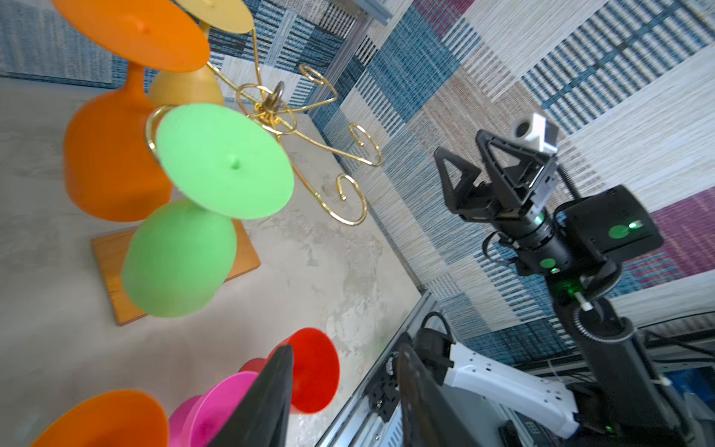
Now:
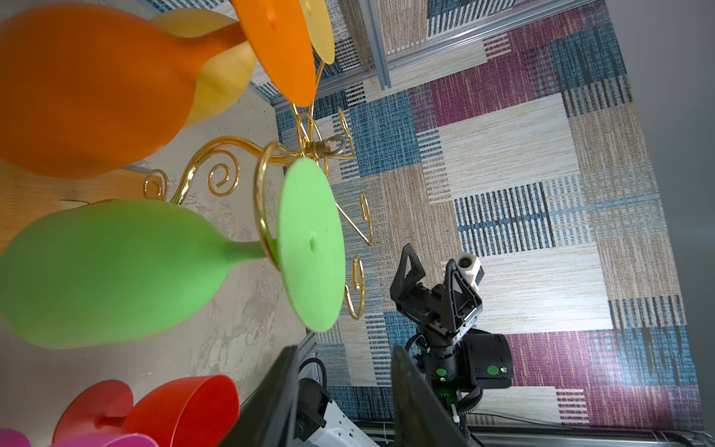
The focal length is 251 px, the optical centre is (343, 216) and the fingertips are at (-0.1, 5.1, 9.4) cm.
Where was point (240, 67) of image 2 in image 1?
[202, 86]
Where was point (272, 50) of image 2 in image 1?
[151, 49]
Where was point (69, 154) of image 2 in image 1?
[124, 198]
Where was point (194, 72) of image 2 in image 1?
[137, 101]
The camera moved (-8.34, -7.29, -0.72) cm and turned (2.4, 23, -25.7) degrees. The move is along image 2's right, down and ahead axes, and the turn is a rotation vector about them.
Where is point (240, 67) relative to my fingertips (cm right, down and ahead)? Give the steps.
Same point in image 1: (202, 86)
Lens distortion: small
With the camera's turn undone = (202, 86) rotated by (-2.4, -23, 25.7) degrees = (138, -28)
Shift in x = 138 - 240 = -102 px
Pixels from centre = 138 - 343 = -205 px
Depth = (focal length * move right - pixels from centre * move ahead) / shift = (251 * (-8.34) - (-205) * (-0.72)) / (-102) = (-2093.34 - 147.6) / (-102) = -2240.94 / (-102) = 22.0 cm
Right of the camera ≈ -9.0 cm
Down from the camera ≈ -12.2 cm
Offset = (right, down, depth) - fingertips = (-9.0, -12.2, 22.0) - (-0.1, 5.1, 9.4) = (-8.9, -17.3, 12.6) cm
If I closed now, would that point be between the fingertips? no
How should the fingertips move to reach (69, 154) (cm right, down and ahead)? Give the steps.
Same point in image 1: (124, 198)
Lens distortion: small
With the camera's turn undone = (124, 198) rotated by (-2.4, -23, 25.7) degrees = (-101, 15)
Shift in x = -101 - 69 = -170 px
Pixels from centre = -101 - 343 = -444 px
Depth = (focal length * move right - pixels from centre * move ahead) / shift = (251 * (-8.34) - (-444) * (-0.72)) / (-170) = (-2093.34 - 319.68) / (-170) = -2413.02 / (-170) = 14.2 cm
Right of the camera ≈ -15.5 cm
Down from the camera ≈ -3.2 cm
Offset = (right, down, depth) - fingertips = (-15.5, -3.2, 14.2) - (-0.1, 5.1, 9.4) = (-15.4, -8.3, 4.8) cm
If I closed now, would that point be between the fingertips? no
